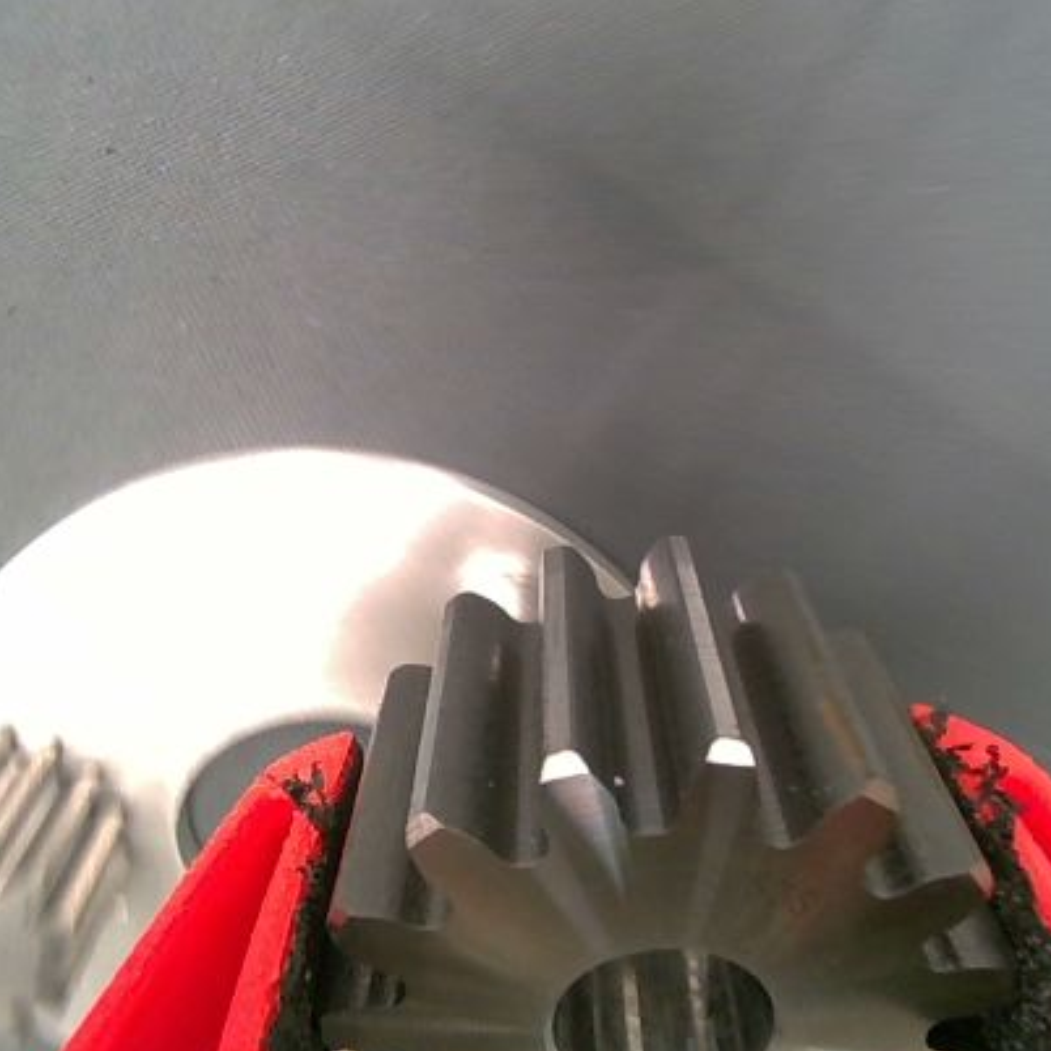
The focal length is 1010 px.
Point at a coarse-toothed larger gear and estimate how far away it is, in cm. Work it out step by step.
Position in the image: (667, 871)
Edges: (351, 830), (966, 830)
Size in pixels = 966 − 351 = 615 px
True size ≈ 4.5 cm
Distance from the camera = focal length × true size / size in pixels = 1010 × 4.5 / 615 = 7.4 cm
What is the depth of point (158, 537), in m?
0.15
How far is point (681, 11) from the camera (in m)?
0.14
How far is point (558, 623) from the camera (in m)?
0.08
